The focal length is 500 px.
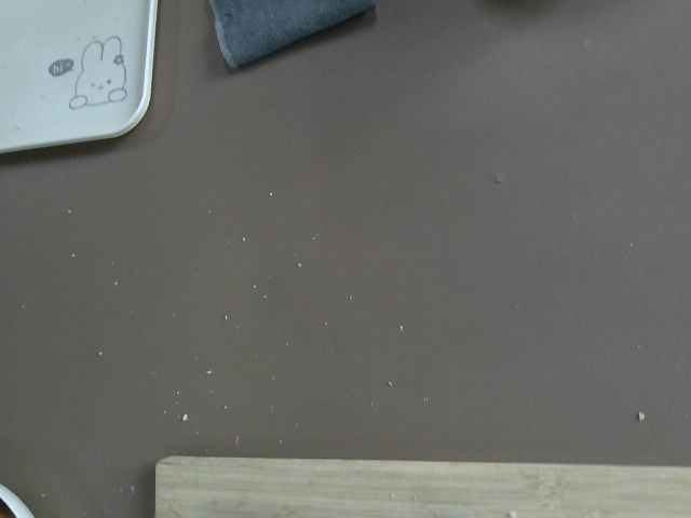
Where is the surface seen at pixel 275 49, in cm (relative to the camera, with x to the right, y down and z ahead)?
(-5.4, -15.8, 37.9)

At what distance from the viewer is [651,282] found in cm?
28.5

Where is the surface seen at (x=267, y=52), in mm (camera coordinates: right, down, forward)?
(-61, -157, 381)

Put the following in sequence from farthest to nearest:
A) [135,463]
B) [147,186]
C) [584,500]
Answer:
1. [147,186]
2. [135,463]
3. [584,500]

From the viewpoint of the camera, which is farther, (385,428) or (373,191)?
(373,191)

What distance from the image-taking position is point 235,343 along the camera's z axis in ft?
1.163

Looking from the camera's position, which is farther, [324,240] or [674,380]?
[324,240]

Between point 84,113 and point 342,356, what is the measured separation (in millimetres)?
308

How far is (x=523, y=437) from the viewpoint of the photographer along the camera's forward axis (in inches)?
11.44

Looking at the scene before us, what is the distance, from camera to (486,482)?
27.8 centimetres

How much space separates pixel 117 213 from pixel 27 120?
5.55 inches

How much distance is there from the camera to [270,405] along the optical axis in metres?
0.339

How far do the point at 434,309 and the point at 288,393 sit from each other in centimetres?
11.3

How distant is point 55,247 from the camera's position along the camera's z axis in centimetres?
41.6

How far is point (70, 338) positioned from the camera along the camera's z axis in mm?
397

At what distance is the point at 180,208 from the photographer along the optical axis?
387 millimetres

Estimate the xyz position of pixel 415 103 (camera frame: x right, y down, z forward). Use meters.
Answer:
(0.047, -0.107, 0.345)

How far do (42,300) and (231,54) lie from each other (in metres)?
0.253

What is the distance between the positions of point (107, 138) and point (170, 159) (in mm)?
68

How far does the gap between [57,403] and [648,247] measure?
43.1 cm

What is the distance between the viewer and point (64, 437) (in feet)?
1.258

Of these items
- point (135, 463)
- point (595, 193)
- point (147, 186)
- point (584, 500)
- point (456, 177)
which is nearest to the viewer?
point (584, 500)

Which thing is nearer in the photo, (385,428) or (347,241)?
(385,428)
